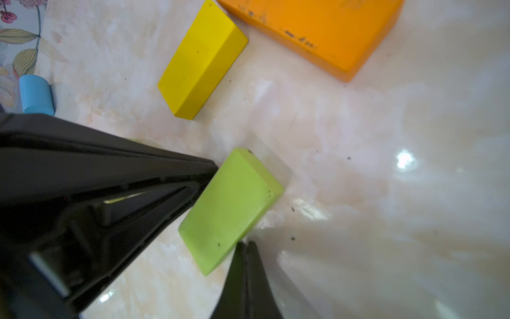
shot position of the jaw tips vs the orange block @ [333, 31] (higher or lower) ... Lower.
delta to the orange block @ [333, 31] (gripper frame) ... Right: 3 cm, up: 10 cm and forward: 2 cm.
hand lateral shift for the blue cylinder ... Left: 30 cm.
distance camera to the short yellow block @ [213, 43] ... 10 cm.
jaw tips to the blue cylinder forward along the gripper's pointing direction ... 19 cm.
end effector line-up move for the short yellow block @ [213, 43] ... Left: 2 cm and up: 9 cm.
